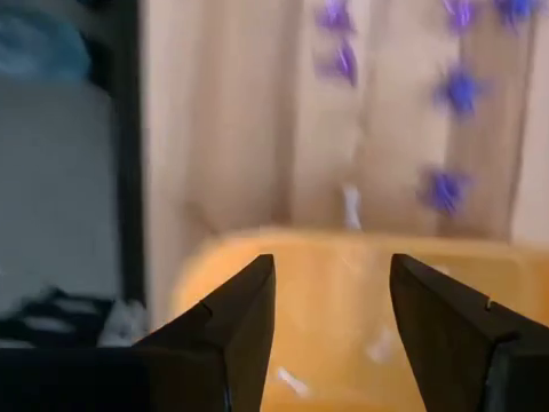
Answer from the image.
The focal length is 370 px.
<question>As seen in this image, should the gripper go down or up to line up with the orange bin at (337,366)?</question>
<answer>down</answer>
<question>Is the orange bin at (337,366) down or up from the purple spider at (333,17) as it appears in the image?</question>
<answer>down</answer>
